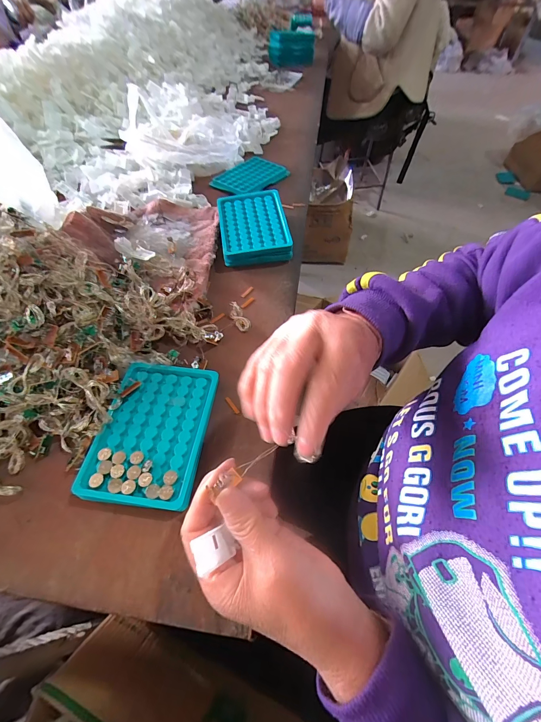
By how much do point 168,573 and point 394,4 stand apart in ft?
5.80

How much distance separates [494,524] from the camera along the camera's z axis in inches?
6.47

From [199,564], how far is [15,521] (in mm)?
195

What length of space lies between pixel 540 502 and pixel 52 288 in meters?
0.40

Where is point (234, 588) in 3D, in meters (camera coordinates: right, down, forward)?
(-0.021, 0.130, 0.174)

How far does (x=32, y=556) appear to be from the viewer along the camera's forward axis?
244 millimetres

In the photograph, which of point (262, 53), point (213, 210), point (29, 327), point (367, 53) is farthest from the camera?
point (367, 53)

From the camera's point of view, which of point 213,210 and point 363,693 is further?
point 213,210

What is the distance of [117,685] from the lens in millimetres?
381

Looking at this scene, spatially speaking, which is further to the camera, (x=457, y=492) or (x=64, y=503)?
(x=64, y=503)

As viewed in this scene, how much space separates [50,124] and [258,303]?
2.028ft

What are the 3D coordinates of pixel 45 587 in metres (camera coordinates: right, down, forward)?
(-0.171, 0.172, 0.232)

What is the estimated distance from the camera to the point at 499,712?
13.8 cm

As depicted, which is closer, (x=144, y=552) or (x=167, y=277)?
(x=144, y=552)

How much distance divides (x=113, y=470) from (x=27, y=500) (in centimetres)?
8.6

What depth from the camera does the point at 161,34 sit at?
0.80 meters

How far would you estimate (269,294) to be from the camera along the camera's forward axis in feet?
1.33

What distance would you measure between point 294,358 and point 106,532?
0.22 meters

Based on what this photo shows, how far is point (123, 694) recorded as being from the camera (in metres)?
0.38

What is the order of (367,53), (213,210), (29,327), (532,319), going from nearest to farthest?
(532,319) < (29,327) < (213,210) < (367,53)

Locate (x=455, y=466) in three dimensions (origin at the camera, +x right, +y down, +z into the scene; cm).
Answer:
(12.2, 6.9, 20.0)

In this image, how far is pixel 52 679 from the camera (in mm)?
373

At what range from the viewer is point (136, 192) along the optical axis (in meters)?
0.53
